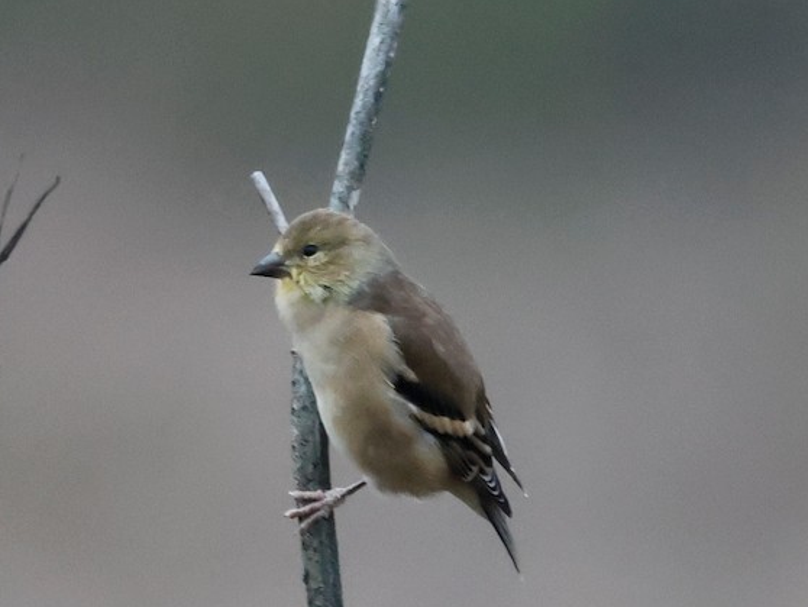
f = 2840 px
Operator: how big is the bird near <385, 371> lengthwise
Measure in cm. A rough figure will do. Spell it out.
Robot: Eleven centimetres
